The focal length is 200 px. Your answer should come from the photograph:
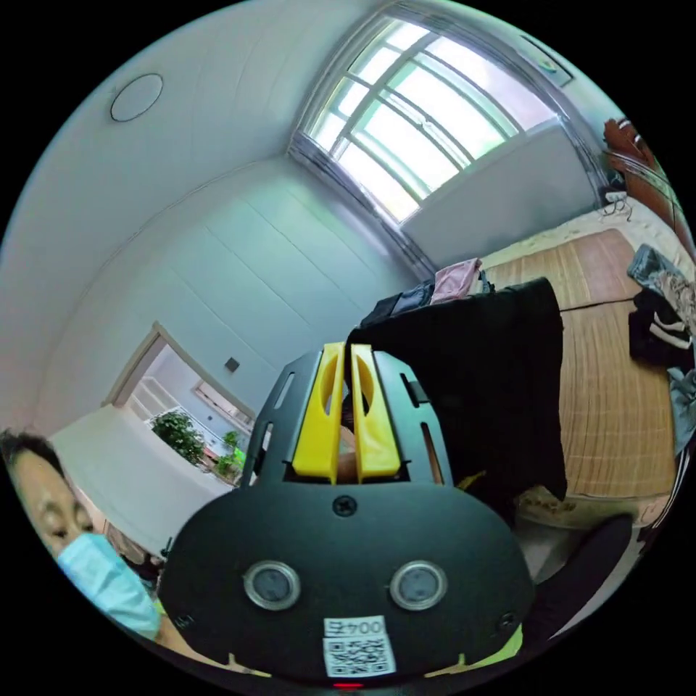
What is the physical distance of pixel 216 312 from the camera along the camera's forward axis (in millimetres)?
1773

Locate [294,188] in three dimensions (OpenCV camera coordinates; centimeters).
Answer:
(-74.8, -225.6, 213.9)

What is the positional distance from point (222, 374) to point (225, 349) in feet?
0.82

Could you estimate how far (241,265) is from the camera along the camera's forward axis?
6.167ft

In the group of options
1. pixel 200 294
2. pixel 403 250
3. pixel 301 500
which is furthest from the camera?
pixel 403 250

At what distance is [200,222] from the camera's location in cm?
169.7

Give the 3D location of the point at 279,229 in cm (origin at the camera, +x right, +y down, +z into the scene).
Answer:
(-83.4, -149.1, 205.4)

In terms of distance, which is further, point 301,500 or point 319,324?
point 319,324

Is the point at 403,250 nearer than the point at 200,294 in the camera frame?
No

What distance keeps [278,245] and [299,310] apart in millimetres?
827

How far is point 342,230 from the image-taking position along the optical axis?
2.35 m

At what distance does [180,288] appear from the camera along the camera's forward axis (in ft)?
5.35

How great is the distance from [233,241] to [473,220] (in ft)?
8.63

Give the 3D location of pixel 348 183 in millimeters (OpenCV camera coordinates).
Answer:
(-26, -2292, 2151)

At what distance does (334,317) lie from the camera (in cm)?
224.2

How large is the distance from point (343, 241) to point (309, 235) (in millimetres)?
429

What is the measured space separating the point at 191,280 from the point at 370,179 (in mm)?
2516

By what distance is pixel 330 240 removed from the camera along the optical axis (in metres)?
2.29

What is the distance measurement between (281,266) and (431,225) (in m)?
1.83

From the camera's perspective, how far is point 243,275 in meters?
1.89

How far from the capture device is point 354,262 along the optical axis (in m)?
2.38

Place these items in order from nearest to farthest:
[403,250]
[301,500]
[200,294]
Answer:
[301,500]
[200,294]
[403,250]

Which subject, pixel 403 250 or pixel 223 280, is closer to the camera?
pixel 223 280
